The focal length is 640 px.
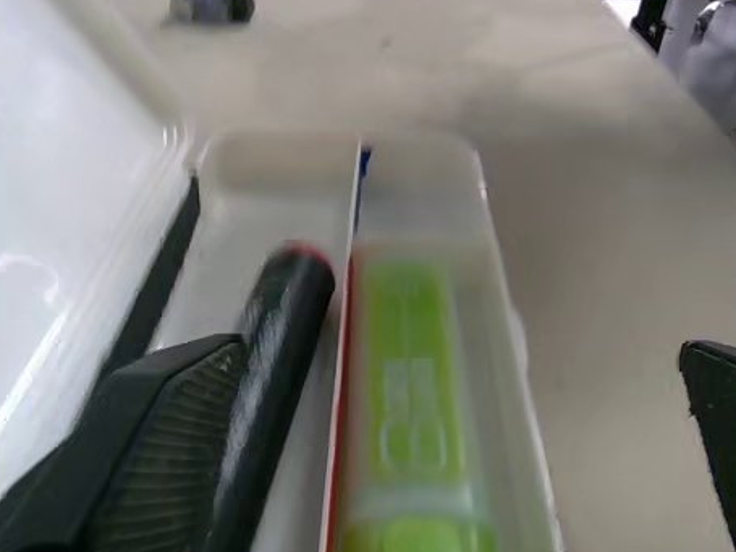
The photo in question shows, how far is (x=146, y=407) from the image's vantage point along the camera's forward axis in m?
0.070

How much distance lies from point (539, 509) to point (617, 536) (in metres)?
0.016

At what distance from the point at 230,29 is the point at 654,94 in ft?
0.707

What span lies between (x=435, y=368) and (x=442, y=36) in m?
0.257

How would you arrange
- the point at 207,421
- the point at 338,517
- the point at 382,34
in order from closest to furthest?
the point at 207,421 → the point at 338,517 → the point at 382,34

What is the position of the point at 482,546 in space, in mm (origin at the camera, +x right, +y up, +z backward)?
(19, -46, -103)

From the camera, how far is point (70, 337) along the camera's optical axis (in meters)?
0.154

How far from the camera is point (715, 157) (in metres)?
0.243

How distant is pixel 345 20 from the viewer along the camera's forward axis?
0.360 m

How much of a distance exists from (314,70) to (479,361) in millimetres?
202

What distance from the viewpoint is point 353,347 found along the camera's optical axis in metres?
0.143

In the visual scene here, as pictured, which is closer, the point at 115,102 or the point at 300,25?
the point at 115,102

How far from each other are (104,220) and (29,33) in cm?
5.4

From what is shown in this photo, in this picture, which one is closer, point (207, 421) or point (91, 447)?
point (91, 447)

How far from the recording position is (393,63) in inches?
12.36

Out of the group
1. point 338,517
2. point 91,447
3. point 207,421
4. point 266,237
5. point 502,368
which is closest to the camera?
point 91,447

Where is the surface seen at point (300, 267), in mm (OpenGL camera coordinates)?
(-17, 2, -167)

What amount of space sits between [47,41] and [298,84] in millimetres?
123

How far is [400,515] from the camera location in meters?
0.108

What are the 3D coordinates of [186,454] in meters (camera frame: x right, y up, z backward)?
(-0.021, -0.021, -0.076)

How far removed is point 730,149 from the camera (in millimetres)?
249

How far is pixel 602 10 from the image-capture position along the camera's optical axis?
1.268 feet

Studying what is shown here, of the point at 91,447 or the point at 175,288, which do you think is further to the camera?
the point at 175,288
